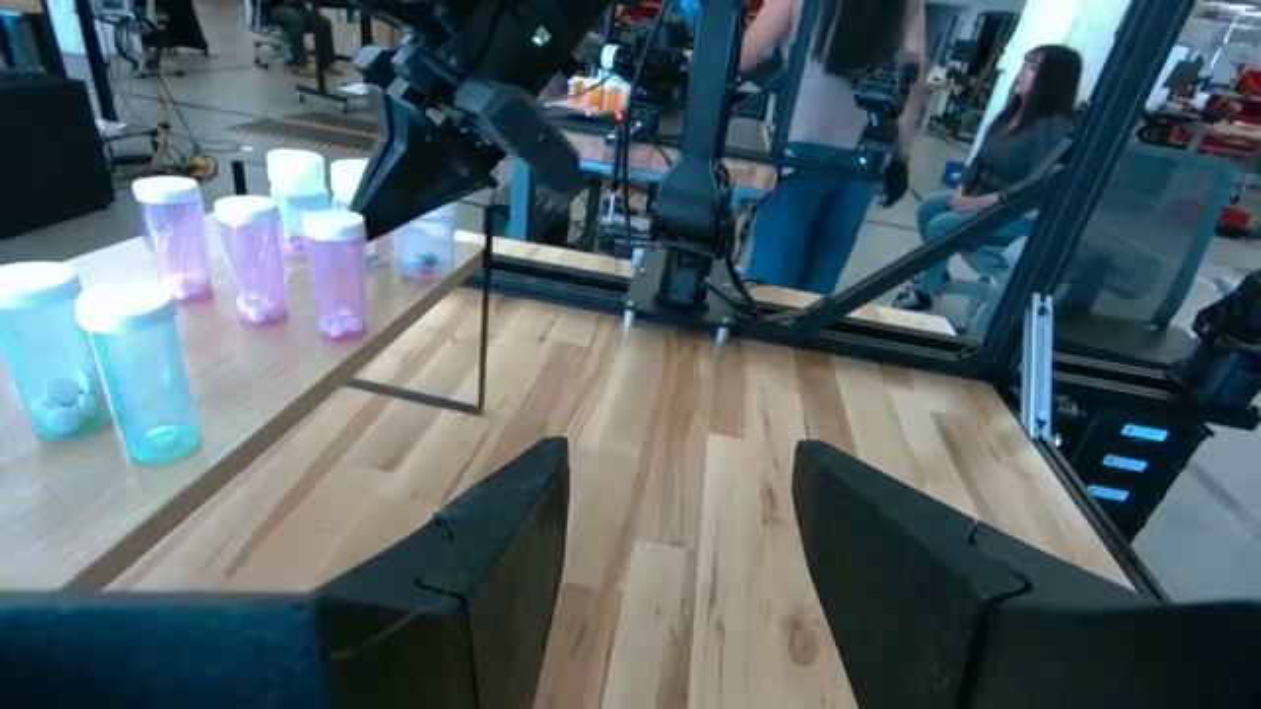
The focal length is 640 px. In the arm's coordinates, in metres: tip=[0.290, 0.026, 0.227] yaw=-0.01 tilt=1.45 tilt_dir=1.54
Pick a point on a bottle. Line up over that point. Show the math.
Bottle: at (46, 347)
Spot straight below the gripper: below the picture
Error right in the picture ≈ -0.214 m
Error up in the picture ≈ 0.112 m
Picture right, in the arm's axes = (cos(yaw), sin(yaw)) = (cos(-0.01), sin(-0.01)) = (1.000, -0.010)
Picture up, in the arm's axes = (-sin(yaw), cos(yaw)) = (0.010, 1.000)
Move = error right × picture right + error up × picture up = -0.214 × (1.000, -0.010) + 0.112 × (0.010, 1.000) = (-0.213, 0.114) m
Target = tip + move = (0.290, 0.026) + (-0.213, 0.114) = (0.077, 0.140) m
Distance to move = √((-0.213)² + 0.114²) = 0.242 m
Already lined up (within 0.02 m)? 0.242 ≥ 0.02, so no
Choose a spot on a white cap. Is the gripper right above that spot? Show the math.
White cap: at (160, 190)
Spot straight below the gripper: below the picture
Error right in the picture ≈ -0.242 m
Error up in the picture ≈ 0.226 m
Picture right, in the arm's axes = (cos(yaw), sin(yaw)) = (cos(-0.01), sin(-0.01)) = (1.000, -0.010)
Picture up, in the arm's axes = (-sin(yaw), cos(yaw)) = (0.010, 1.000)
Move = error right × picture right + error up × picture up = -0.242 × (1.000, -0.010) + 0.226 × (0.010, 1.000) = (-0.240, 0.228) m
Target = tip + move = (0.290, 0.026) + (-0.240, 0.228) = (0.050, 0.254) m
Distance to move = √((-0.240)² + 0.228²) = 0.331 m
Lined up (within 0.02 m)? 0.331 ≥ 0.02, so no
